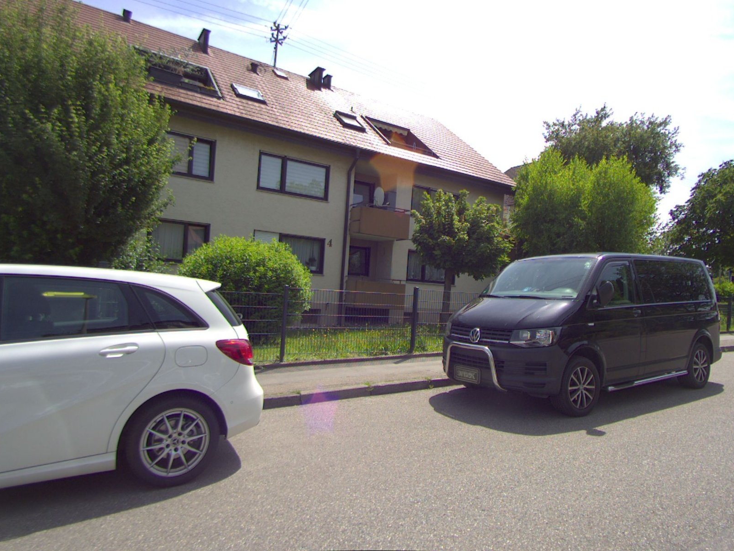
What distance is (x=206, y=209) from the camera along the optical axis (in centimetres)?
1472

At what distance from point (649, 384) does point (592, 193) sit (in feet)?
40.6

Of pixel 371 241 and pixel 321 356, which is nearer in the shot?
pixel 321 356

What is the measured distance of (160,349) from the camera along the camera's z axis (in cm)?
328

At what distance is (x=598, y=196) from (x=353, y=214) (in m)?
9.46

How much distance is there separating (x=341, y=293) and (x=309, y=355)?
9.38 m

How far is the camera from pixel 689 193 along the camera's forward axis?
30.6m

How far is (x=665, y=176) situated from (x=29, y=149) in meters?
32.0

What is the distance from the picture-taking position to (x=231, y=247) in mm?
10622

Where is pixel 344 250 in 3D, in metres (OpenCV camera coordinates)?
(-0.84, -0.91, 17.37)

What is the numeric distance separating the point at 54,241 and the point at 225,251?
11.7 feet

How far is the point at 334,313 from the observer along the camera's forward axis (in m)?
17.2

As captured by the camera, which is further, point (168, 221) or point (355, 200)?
point (355, 200)

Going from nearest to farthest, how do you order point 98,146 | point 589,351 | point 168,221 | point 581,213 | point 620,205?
point 589,351
point 98,146
point 168,221
point 620,205
point 581,213

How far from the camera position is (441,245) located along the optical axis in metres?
13.1

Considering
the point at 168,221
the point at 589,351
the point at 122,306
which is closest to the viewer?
the point at 122,306

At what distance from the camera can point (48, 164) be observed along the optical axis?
22.0 feet

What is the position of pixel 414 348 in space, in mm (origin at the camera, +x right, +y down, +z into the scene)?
(929, 1362, 8717)

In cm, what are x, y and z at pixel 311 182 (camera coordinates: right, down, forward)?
(-204, -330, 1684)

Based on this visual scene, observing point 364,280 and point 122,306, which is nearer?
point 122,306

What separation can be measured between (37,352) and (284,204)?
44.2 ft

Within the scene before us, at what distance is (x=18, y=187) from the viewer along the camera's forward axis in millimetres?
6889

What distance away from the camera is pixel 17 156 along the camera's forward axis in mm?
6688
